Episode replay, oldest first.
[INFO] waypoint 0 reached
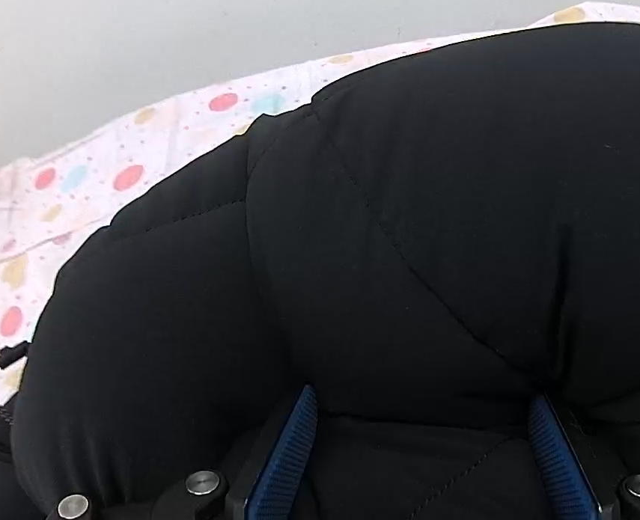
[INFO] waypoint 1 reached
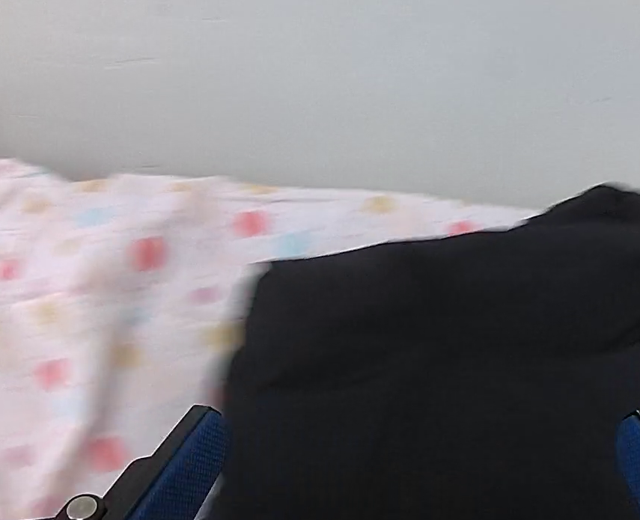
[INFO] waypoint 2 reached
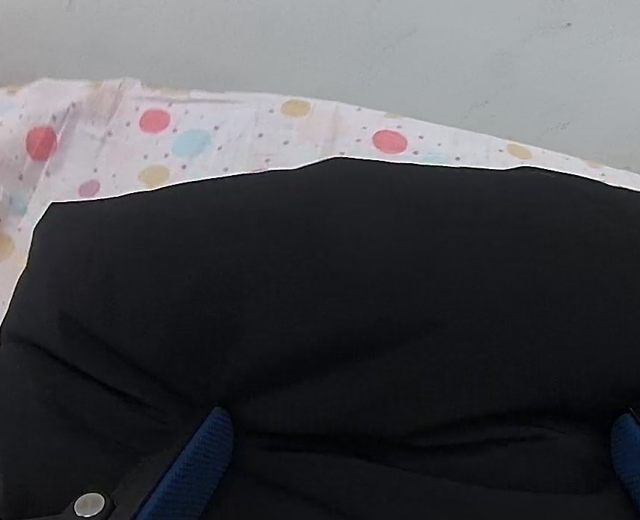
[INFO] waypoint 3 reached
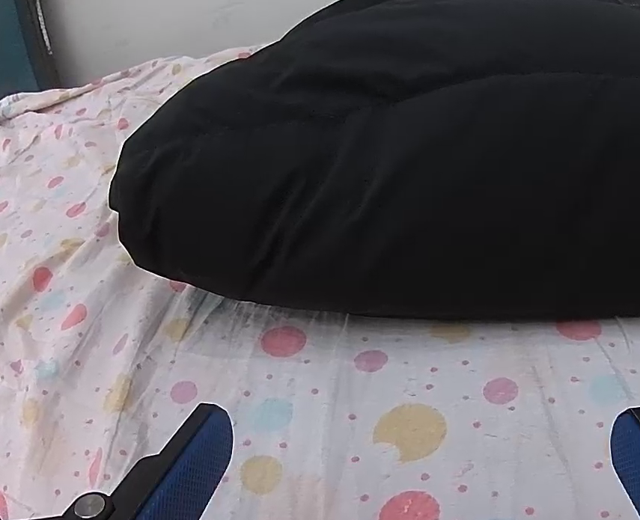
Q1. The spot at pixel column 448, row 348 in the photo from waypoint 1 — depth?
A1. 20.1 centimeters

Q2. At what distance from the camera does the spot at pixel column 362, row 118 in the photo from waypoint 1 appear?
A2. 40.1 centimeters

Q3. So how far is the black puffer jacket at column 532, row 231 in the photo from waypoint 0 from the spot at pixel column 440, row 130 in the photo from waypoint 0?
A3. 2.9 centimeters

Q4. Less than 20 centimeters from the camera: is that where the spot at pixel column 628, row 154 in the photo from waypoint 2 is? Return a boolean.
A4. false

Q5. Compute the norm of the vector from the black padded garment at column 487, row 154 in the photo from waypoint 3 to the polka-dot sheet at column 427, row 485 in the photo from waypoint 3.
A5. 13.8 centimeters

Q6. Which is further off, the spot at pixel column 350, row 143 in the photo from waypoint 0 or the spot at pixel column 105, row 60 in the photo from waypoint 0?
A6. the spot at pixel column 105, row 60 in the photo from waypoint 0

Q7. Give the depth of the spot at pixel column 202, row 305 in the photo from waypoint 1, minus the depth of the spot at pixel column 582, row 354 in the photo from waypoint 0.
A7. 22.2 centimeters

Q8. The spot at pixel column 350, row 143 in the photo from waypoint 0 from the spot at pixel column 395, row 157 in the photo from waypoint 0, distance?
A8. 1.2 centimeters

